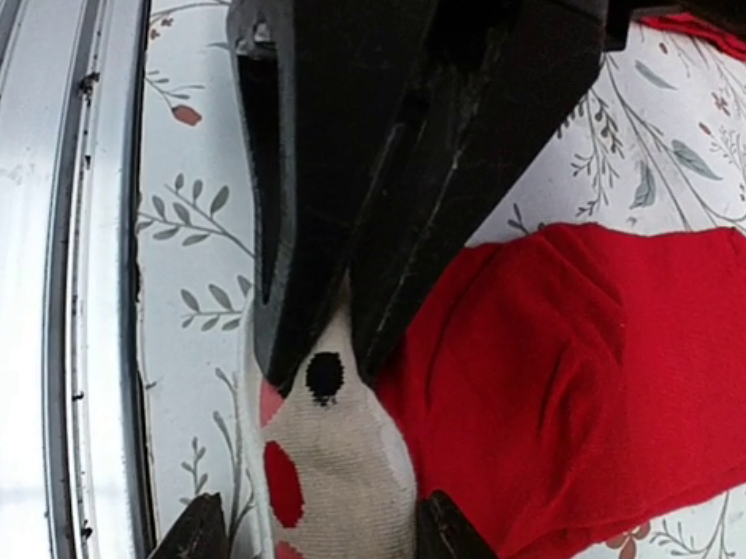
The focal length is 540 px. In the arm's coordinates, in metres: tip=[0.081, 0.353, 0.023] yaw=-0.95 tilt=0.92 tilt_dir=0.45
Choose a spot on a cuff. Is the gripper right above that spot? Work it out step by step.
Cuff: at (350, 482)
Where the gripper would land: (320, 516)
Offset right in the picture ≈ 0.002 m
Offset up in the picture ≈ 0.007 m
Picture right, in the arm's axes = (cos(yaw), sin(yaw)) = (cos(-0.95), sin(-0.95)) = (0.582, -0.813)
Picture up, in the arm's axes = (-sin(yaw), cos(yaw)) = (0.813, 0.582)
Move = offset right × picture right + offset up × picture up = 0.002 × (0.582, -0.813) + 0.007 × (0.813, 0.582) = (0.007, 0.002) m
New position = tip + move = (0.081, 0.353) + (0.007, 0.002) = (0.088, 0.355) m
Distance to move = √(0.007² + 0.002²) = 0.007 m
Lined up (within 0.02 m)? 0.007 < 0.02, so yes
